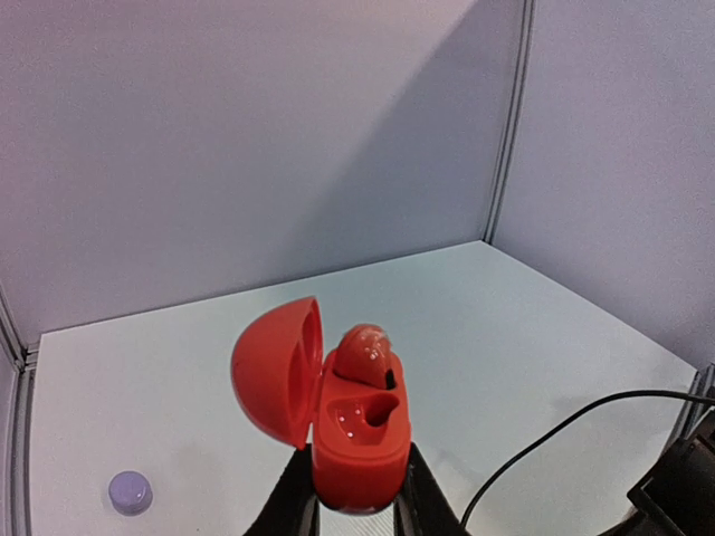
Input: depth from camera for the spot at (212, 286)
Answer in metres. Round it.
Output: 0.68 metres.
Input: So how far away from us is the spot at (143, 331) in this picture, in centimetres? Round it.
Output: 56 centimetres.
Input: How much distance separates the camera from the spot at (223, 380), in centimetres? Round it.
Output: 50 centimetres.
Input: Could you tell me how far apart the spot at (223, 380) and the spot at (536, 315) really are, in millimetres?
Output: 612 millimetres.
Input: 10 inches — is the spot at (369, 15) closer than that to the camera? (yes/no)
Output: No.
